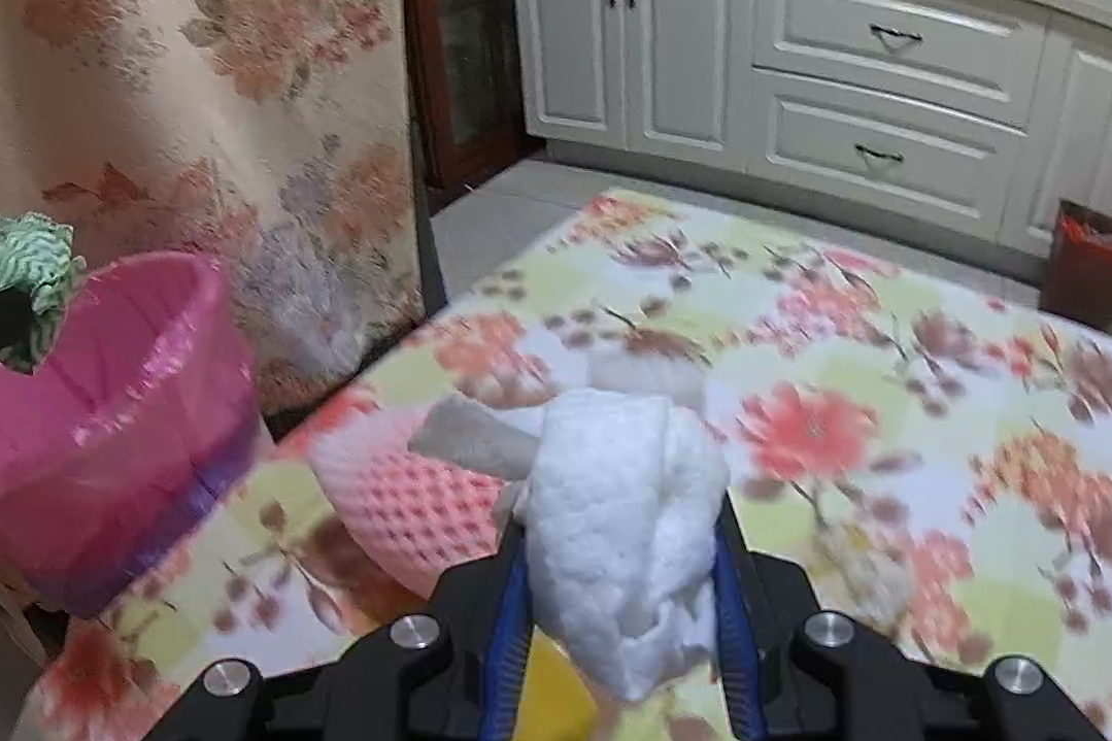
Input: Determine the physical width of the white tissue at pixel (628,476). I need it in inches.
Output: 1.2
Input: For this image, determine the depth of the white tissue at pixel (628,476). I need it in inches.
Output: 4.0
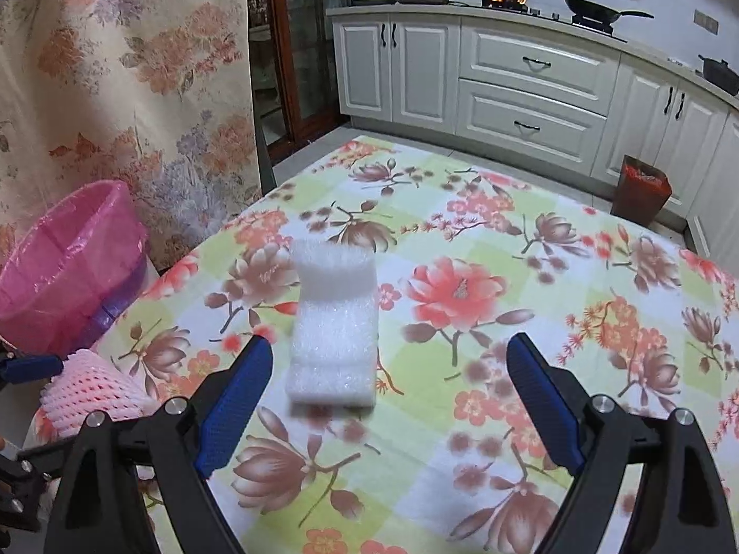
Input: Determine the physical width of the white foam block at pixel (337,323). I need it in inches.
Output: 2.0
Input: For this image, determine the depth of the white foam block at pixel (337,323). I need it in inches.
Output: 7.5
